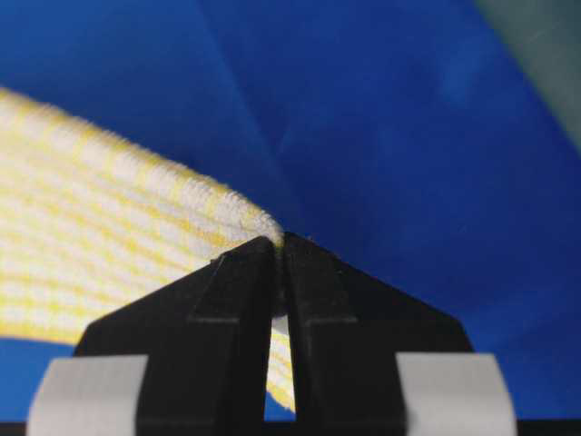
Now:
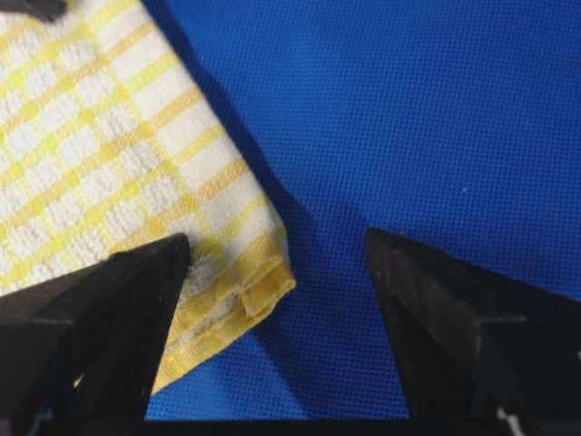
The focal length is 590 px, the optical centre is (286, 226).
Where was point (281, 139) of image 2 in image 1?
[368, 182]
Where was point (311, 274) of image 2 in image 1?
[374, 259]
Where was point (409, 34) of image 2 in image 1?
[451, 137]
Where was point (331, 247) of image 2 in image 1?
[387, 246]
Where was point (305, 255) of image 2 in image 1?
[372, 248]
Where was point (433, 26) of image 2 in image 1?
[465, 135]
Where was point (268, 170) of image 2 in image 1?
[357, 198]
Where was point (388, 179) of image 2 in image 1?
[426, 215]
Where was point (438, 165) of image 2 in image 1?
[455, 213]
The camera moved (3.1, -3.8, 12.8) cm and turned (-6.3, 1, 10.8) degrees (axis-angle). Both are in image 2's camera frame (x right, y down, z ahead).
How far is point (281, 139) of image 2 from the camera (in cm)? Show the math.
In image 1: (368, 182)
Lens distortion: small
Without the rotation = (368, 182) rotated by (6.3, -1, -10.8) degrees = (343, 103)
Parallax in x = 343 - 281 = 62 px
Pixels from centre = 343 - 286 = 57 px
Depth = (focal length * move right - pixels from centre * move ahead) / parallax = (590 * 3.1 - 57 * 12.8) / 62 = (1829 - 729.6) / 62 = 1099.4 / 62 = 17.7 cm
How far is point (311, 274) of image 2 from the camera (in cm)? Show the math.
In image 1: (374, 259)
Lens distortion: small
Without the rotation = (374, 259) rotated by (6.3, -1, -10.8) degrees = (362, 178)
Parallax in y = 178 - 274 = -96 px
Pixels from centre = 178 - 226 = -48 px
Depth = (focal length * move down - pixels from centre * move ahead) / parallax = (590 * (-3.8) - (-48) * 12.8) / (-96) = (-2242 - (-614.4)) / (-96) = -1627.6 / (-96) = 17.0 cm
